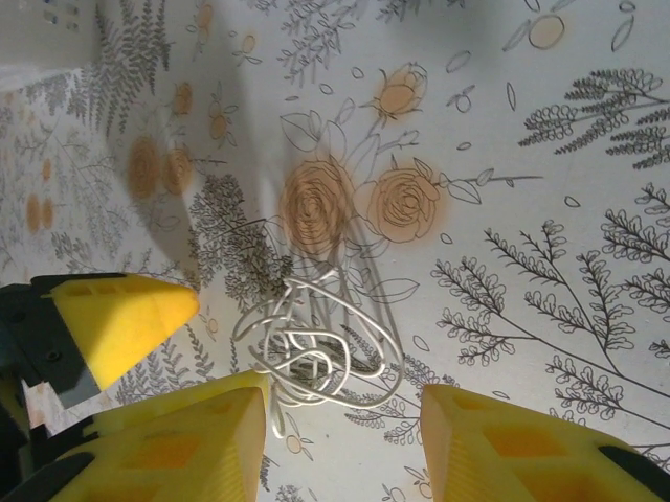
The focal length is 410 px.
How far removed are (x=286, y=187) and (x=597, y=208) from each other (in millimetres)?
117

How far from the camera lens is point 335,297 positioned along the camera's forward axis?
0.528ft

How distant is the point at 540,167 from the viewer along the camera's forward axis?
11.6 centimetres

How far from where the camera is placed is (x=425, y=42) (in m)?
0.136

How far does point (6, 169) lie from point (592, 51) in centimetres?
54.2

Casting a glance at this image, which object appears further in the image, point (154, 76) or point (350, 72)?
point (154, 76)

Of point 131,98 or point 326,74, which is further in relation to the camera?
point 131,98

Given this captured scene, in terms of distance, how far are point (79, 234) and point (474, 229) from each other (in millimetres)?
315

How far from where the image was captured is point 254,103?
0.623 feet

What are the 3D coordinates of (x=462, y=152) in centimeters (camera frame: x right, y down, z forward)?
(4.0, -3.1, 13.0)

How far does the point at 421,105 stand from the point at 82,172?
28.8cm

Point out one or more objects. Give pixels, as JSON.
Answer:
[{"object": "cable knot", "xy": [309, 357]}]

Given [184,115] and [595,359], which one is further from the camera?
[184,115]

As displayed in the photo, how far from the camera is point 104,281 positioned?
19.4cm

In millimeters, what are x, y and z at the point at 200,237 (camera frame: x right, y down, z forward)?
(-74, -7, 218)

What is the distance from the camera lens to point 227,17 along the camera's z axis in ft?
0.660

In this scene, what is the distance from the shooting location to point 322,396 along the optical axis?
0.165m

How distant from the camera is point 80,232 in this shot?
12.59 inches
